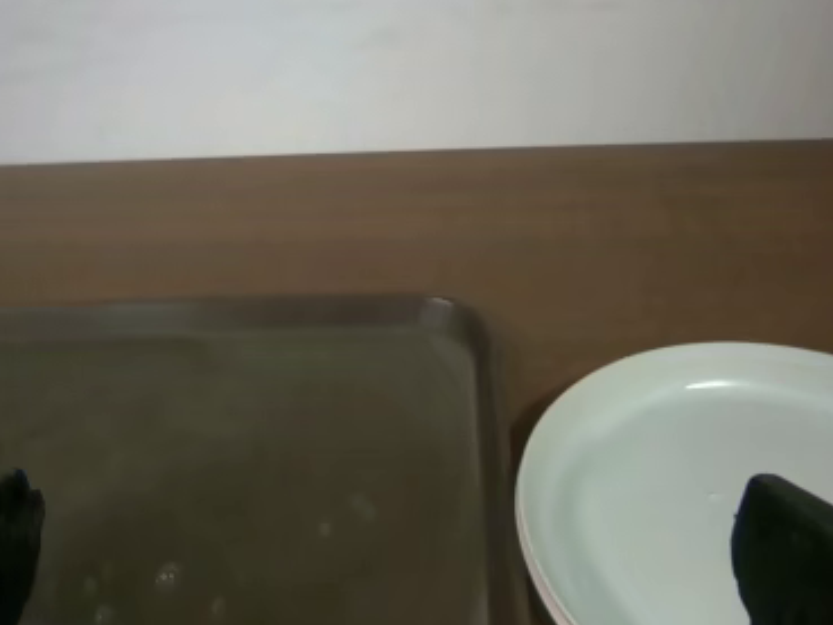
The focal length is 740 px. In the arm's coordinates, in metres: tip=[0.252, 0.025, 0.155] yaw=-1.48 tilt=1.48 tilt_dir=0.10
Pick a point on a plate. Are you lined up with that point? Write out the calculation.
Plate: at (691, 416)
Spot straight below the gripper: below the picture
Gap right in the picture ≈ 0.123 m
Gap up in the picture ≈ 0.180 m
Picture right, in the arm's axes = (cos(yaw), sin(yaw)) = (cos(-1.48), sin(-1.48)) = (0.091, -0.996)
Picture up, in the arm's axes = (-sin(yaw), cos(yaw)) = (0.996, 0.091)
Move = gap right * picture right + gap up * picture up = 0.123 * (0.091, -0.996) + 0.180 * (0.996, 0.091) = (0.190, -0.106) m
New position = tip + move = (0.252, 0.025) + (0.190, -0.106) = (0.442, -0.081) m
Length of the move = sqrt(0.190^2 + (-0.106)^2) = 0.218 m
Lined up (within 0.02 m)? 0.218 >= 0.02, so no
